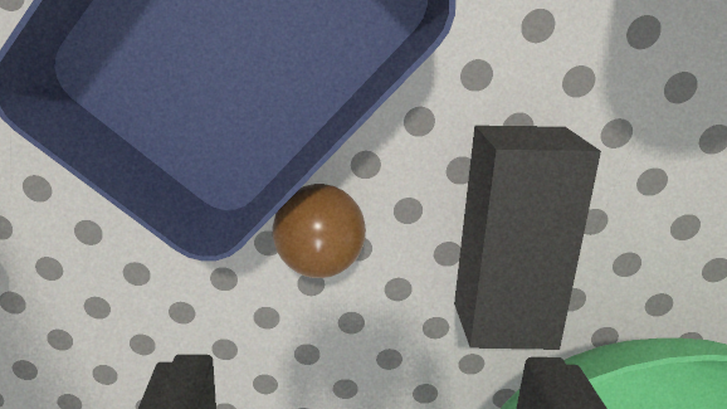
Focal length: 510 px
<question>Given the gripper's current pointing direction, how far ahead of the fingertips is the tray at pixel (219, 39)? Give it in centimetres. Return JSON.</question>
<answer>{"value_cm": 15.7}</answer>
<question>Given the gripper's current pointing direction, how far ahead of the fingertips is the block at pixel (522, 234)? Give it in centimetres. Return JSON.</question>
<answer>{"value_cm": 12.2}</answer>
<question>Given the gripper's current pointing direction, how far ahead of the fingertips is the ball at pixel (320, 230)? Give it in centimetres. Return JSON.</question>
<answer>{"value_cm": 11.9}</answer>
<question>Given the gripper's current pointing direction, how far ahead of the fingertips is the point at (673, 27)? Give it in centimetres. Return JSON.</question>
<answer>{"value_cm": 15.4}</answer>
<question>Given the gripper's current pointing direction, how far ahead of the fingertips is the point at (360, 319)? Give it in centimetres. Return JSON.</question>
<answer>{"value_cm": 15.9}</answer>
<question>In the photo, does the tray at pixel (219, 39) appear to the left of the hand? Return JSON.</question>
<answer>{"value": true}</answer>
